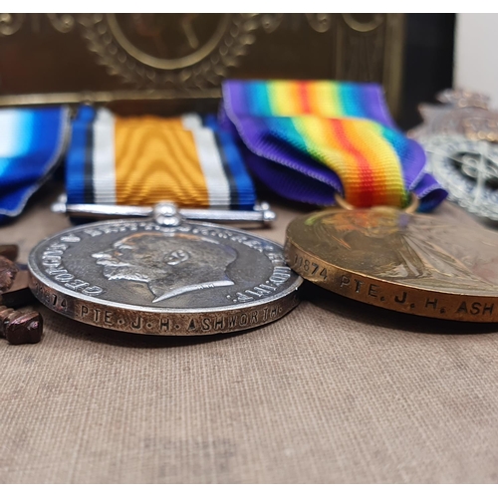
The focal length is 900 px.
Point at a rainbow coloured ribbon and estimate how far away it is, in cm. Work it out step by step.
Location: (327, 143)
Opposite edges: (223, 104), (444, 191)
Size in pixels = sqrt((444 - 223)**2 + (191 - 104)**2) = 238 px
True size ~ 3.7 cm
Distance = focal length * true size / size in pixels = 900 * 3.7 / 238 = 14.0 cm
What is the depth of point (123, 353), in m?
0.091
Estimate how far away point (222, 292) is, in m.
0.095
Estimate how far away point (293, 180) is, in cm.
13.7
